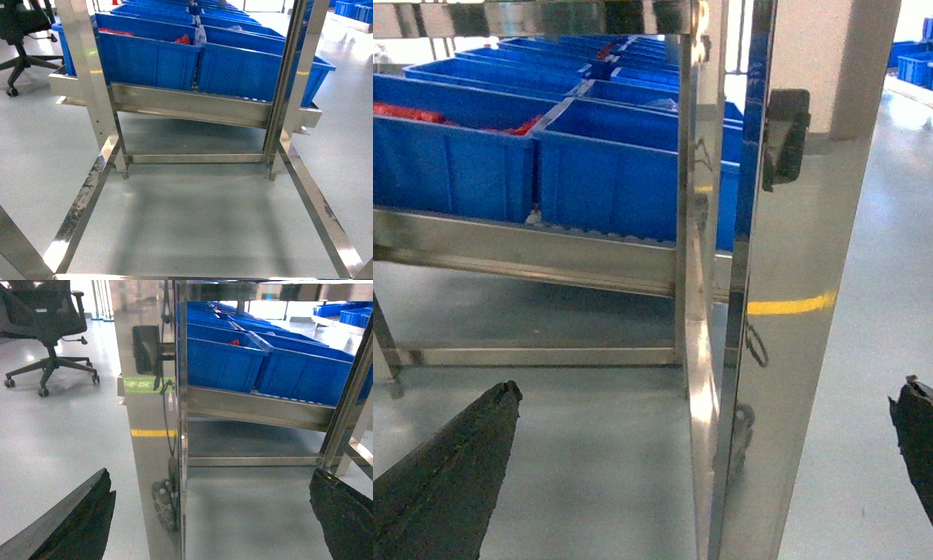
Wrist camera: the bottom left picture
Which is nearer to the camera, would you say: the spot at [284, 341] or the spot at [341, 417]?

the spot at [341, 417]

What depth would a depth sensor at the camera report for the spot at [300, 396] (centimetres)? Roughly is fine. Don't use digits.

ninety-one centimetres

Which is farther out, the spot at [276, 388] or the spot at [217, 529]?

the spot at [276, 388]

